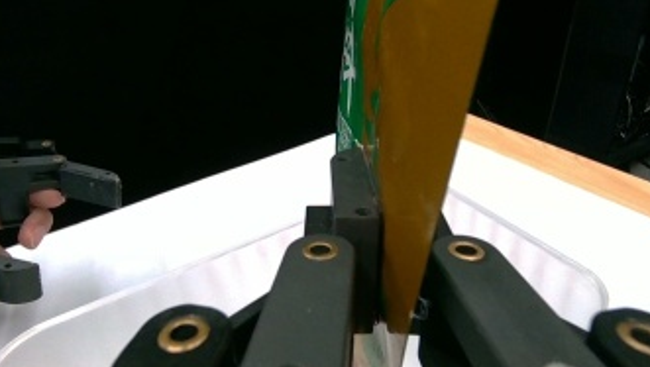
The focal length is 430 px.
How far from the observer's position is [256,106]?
43.04 inches

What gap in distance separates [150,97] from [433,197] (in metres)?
0.995

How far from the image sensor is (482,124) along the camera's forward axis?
0.550 meters

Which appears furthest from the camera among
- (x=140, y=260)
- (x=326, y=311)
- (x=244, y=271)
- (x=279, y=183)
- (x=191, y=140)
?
(x=191, y=140)

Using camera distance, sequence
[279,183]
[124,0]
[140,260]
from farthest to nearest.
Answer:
[124,0], [279,183], [140,260]

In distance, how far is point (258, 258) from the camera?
232 mm

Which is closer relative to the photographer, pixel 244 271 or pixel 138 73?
pixel 244 271

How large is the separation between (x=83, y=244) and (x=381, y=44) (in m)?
0.413

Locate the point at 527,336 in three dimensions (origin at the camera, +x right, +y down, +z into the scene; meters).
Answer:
(0.025, 0.019, 0.054)

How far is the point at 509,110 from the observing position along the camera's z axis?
56.03 inches

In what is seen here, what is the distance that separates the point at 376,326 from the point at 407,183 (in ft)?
0.124

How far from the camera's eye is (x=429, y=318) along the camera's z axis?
7.8 centimetres

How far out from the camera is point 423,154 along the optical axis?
6.3 centimetres

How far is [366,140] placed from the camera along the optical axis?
0.105 meters

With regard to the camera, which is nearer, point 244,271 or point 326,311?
point 326,311

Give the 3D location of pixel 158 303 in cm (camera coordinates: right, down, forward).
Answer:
(-8.2, 5.9, 21.2)

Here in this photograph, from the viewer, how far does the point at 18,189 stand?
281 mm

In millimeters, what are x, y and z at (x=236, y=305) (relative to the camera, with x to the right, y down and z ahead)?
(-47, 65, 233)

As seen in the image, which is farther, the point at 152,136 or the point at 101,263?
the point at 152,136

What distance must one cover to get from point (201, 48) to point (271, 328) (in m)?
1.004

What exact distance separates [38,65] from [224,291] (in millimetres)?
829

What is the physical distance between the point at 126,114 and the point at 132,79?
0.261 ft

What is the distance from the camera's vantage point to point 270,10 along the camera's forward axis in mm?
1014
